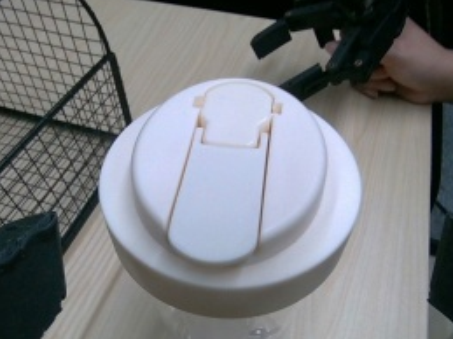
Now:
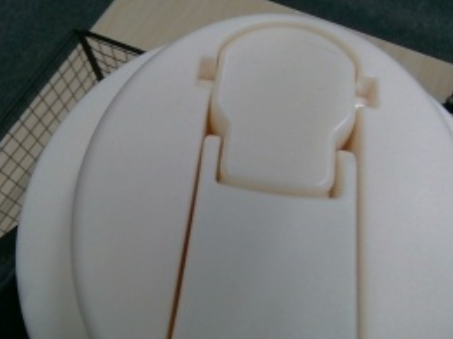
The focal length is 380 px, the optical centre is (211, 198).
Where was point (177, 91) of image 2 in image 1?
moved
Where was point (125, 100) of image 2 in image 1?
moved
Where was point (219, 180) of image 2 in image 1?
moved
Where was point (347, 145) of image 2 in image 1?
moved
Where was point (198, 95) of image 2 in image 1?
moved
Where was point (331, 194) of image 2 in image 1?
moved
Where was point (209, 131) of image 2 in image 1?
moved
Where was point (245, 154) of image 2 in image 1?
moved
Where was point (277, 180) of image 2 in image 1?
moved
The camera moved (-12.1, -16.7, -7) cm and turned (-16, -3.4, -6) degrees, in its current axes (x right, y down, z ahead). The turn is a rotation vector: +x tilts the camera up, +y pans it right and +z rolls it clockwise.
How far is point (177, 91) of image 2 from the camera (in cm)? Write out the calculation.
Same point in image 1: it moved, so can't triangulate
Estimated depth ≈ 6.9 cm
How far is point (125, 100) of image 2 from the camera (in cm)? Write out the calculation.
Same point in image 1: it moved, so can't triangulate
Estimated depth ≈ 6.9 cm
